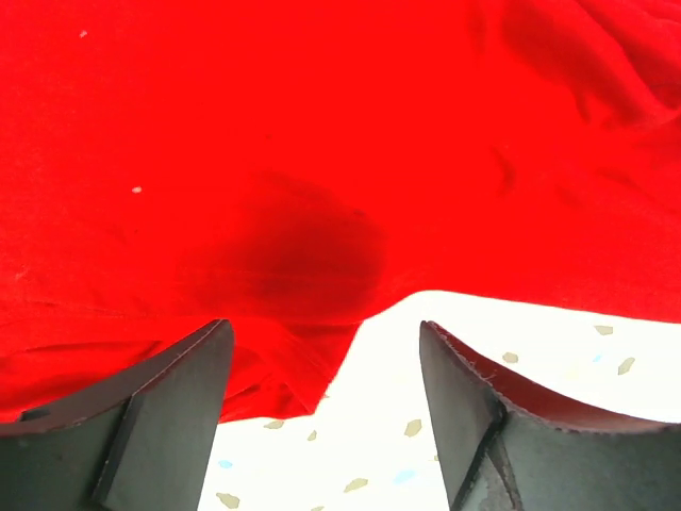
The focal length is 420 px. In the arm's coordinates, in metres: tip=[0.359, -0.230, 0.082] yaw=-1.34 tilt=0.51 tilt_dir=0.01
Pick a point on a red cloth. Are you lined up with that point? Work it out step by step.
Red cloth: at (278, 167)
Spot straight below the gripper: (313, 262)
Error right in the picture ≈ -0.015 m
Error up in the picture ≈ 0.048 m
Picture right, in the arm's axes = (cos(yaw), sin(yaw)) = (cos(-1.34), sin(-1.34)) = (0.229, -0.973)
Picture up, in the arm's axes = (-sin(yaw), cos(yaw)) = (0.973, 0.229)
Move = error right × picture right + error up × picture up = -0.015 × (0.229, -0.973) + 0.048 × (0.973, 0.229) = (0.043, 0.026) m
Target = tip + move = (0.359, -0.230) + (0.043, 0.026) = (0.402, -0.204) m
Length of the move = √(0.043² + 0.026²) = 0.050 m
Lined up (within 0.02 m)? 0.050 ≥ 0.02, so no
